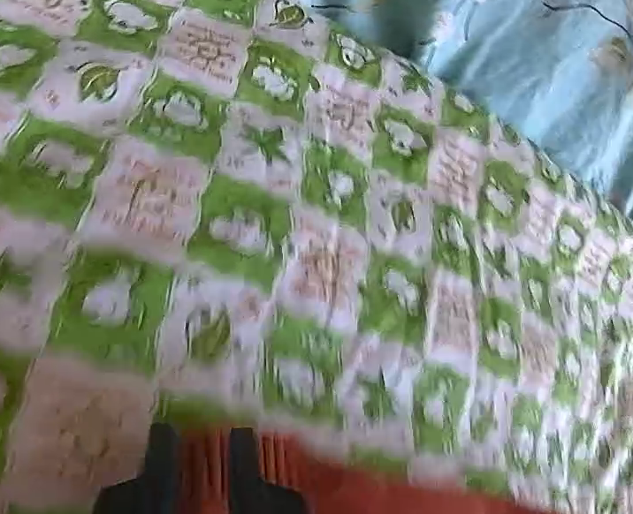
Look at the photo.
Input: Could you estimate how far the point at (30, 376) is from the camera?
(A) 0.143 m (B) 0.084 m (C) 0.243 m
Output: A
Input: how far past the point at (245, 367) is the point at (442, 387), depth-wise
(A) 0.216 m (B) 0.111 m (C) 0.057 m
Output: C
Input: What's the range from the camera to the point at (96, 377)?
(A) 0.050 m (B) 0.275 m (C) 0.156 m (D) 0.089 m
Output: C
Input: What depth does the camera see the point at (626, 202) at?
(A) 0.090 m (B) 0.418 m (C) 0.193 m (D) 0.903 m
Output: B
